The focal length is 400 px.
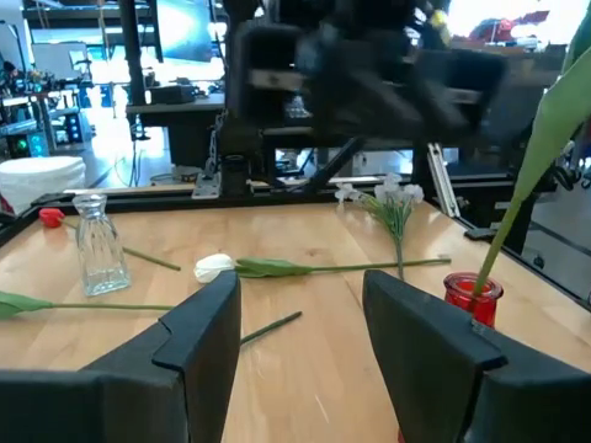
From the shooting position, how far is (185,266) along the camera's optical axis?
0.52 meters

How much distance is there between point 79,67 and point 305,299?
5190 millimetres

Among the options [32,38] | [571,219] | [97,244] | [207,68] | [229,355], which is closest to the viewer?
[229,355]

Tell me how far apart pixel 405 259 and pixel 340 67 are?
1.195ft

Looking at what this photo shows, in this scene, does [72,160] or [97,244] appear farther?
[72,160]

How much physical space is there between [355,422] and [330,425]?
0.02 metres

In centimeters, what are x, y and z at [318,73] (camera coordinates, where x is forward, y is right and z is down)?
(24.2, 1.3, -8.9)

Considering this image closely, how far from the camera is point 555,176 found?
0.87 metres

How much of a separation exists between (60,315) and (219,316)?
0.42 metres

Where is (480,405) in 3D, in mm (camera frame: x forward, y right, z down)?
(61, 28, 28)

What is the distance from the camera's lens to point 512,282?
0.49 meters

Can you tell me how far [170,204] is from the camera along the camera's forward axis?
74.1 centimetres

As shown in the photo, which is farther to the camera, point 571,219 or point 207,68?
point 571,219

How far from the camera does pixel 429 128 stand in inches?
8.97

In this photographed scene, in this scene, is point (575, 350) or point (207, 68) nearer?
point (575, 350)

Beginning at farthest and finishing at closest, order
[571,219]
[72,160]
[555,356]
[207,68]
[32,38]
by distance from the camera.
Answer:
[32,38]
[571,219]
[72,160]
[207,68]
[555,356]

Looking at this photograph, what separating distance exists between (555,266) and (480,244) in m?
2.27

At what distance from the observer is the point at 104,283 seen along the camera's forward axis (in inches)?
18.15

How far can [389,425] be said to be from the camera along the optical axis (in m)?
0.29

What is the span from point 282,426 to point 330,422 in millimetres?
35

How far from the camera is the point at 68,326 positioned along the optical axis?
0.39m

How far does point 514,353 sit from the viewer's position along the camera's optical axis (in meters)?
0.06

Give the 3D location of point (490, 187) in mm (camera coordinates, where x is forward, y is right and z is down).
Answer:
(840, 396, -69)
